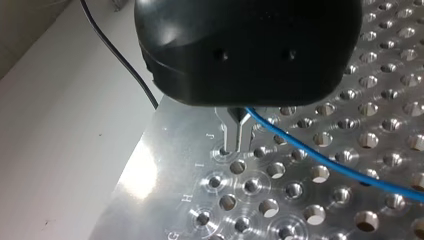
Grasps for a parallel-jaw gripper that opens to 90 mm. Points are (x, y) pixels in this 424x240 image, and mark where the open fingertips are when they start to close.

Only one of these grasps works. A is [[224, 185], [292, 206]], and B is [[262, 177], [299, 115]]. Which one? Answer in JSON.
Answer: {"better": "B", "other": "misses"}

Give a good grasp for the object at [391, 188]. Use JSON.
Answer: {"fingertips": [[273, 195], [304, 105]]}

